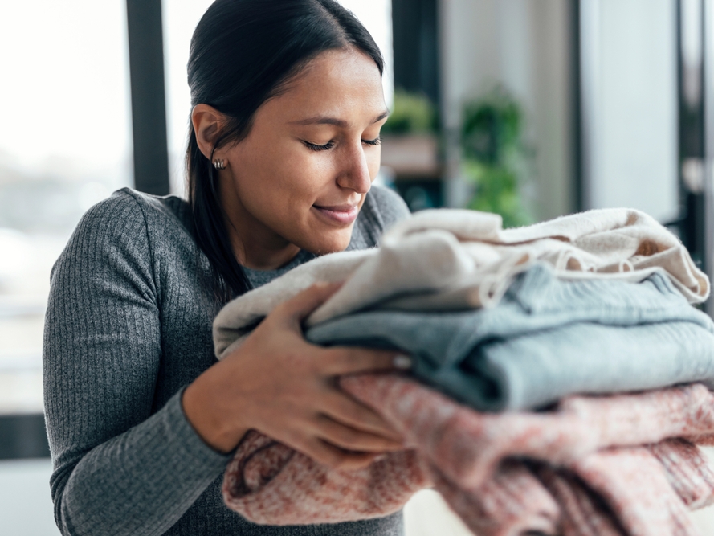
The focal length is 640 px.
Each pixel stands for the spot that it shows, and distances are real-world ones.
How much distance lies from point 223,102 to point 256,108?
6 centimetres

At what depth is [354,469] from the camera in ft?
1.59

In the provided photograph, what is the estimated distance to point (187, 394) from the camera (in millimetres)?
532

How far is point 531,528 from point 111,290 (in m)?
0.49

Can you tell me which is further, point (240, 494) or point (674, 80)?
point (674, 80)

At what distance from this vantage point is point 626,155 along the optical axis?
9.55 ft

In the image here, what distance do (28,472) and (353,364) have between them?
217 cm

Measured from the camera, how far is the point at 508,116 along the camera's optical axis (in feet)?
10.7

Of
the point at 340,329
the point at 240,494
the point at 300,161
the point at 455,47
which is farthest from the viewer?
the point at 455,47

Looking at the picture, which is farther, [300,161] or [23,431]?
[23,431]

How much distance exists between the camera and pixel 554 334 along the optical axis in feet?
1.23

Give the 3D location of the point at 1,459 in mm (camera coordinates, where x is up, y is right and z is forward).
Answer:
(-674, -1254, 2233)

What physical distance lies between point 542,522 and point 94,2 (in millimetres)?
2460

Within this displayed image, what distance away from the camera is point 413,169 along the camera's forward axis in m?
3.25

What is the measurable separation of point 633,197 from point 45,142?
2.45 meters

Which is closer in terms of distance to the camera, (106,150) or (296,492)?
(296,492)

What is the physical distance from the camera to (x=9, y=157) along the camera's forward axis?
228 centimetres

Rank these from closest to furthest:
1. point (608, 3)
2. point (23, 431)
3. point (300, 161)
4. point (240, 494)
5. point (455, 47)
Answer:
point (240, 494), point (300, 161), point (23, 431), point (608, 3), point (455, 47)

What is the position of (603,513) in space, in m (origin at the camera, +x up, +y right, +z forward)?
(-0.14, 0.14, 0.37)

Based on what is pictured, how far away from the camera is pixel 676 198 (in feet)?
8.41

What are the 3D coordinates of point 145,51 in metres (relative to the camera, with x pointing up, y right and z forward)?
(0.81, -0.79, 2.36)

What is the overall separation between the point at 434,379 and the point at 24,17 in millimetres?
2421

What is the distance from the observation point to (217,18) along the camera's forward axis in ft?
2.49
